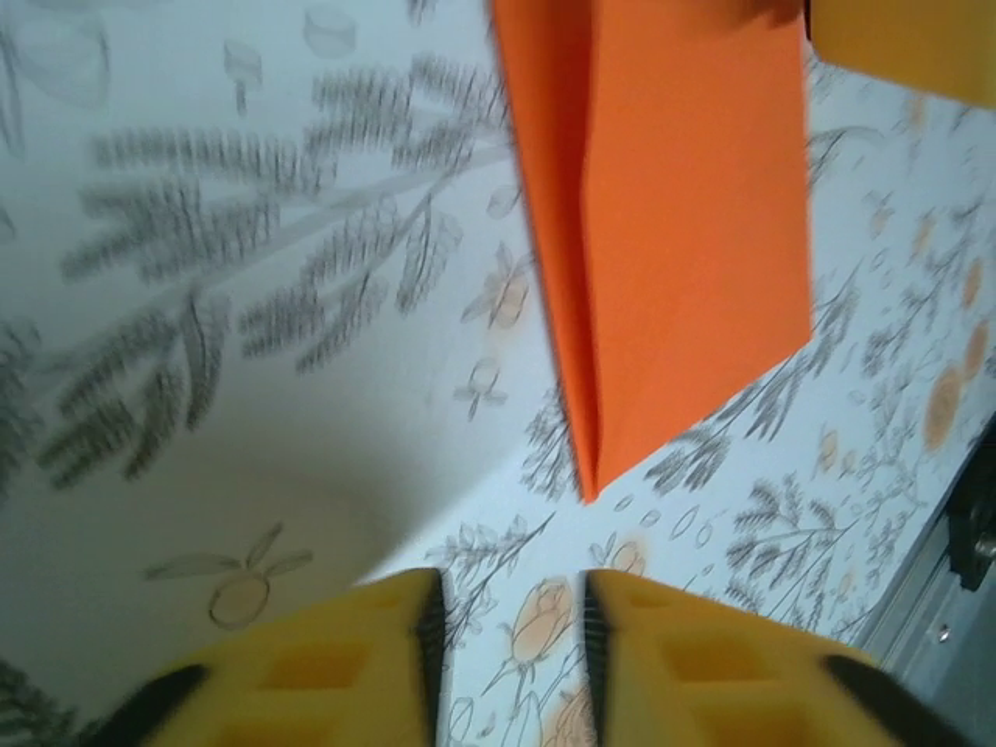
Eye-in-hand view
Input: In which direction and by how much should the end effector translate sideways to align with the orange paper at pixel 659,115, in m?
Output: Roughly 0.030m right.
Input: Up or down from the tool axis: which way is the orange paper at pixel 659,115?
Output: It's up in the gripper's frame.
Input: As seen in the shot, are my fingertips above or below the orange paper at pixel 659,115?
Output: The fingertips appear below the orange paper at pixel 659,115 in the shot.
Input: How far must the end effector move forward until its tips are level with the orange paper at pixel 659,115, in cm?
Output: 6.4cm or so.
